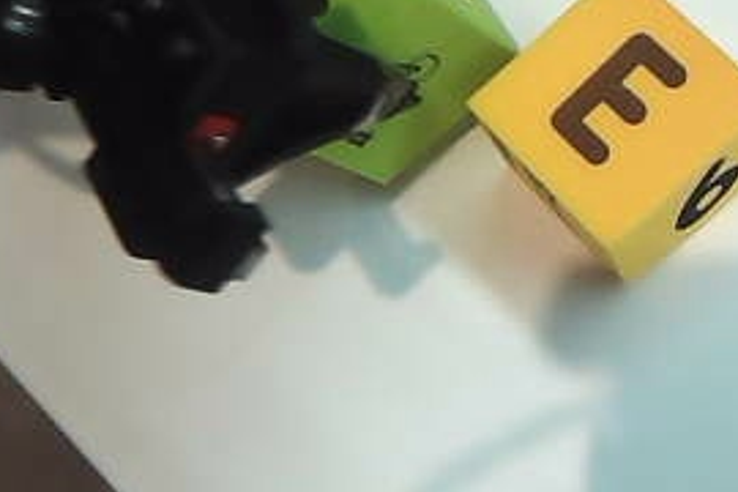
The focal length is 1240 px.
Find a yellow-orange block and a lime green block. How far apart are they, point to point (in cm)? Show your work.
Yellow-orange block: pixel (621, 113), depth ≈ 28.1 cm
Lime green block: pixel (403, 1), depth ≈ 28.2 cm
Difference in the image plane ≈ 5.6 cm
Depth difference = 28.2 - 28.1 = 0.1 cm
Straight-line distance = √(difference in the image plane² + depth difference²) = √(5.6² + 0.1²) = 5.6 cm
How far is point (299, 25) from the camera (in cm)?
23.2
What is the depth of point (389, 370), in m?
0.330
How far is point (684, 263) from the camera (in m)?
0.319
